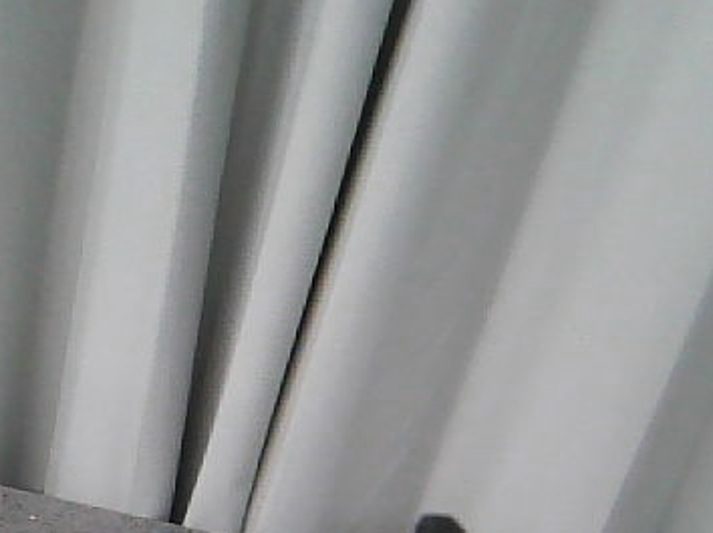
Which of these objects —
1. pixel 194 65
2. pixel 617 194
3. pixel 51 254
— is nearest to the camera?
pixel 194 65

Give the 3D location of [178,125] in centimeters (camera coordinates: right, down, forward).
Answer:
(-10.5, -8.3, 58.5)

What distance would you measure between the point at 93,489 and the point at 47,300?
0.138 metres

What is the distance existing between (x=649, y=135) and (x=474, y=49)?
0.117m

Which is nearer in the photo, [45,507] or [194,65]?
[194,65]

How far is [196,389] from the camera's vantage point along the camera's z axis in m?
0.670

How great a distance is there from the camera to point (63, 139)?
0.630m

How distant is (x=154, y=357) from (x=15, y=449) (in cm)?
15.4

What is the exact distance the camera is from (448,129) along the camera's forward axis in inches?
23.38

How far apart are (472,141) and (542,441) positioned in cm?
20.8

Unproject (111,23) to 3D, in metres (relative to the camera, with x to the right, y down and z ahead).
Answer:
(-0.146, -0.145, 0.596)

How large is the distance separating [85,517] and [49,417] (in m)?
0.079

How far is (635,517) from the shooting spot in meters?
0.678

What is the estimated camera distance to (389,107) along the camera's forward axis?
0.588m

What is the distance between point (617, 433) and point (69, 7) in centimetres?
43.3

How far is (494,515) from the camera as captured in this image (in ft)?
2.281

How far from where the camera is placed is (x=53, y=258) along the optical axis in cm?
65.5

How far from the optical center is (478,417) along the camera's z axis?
684 millimetres

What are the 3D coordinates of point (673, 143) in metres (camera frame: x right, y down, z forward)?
(0.183, -0.070, 0.595)

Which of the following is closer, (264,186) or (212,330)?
(264,186)

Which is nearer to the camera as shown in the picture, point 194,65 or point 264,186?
point 194,65

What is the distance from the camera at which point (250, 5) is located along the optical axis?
58.9cm

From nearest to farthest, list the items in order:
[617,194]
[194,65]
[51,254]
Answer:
[194,65], [617,194], [51,254]
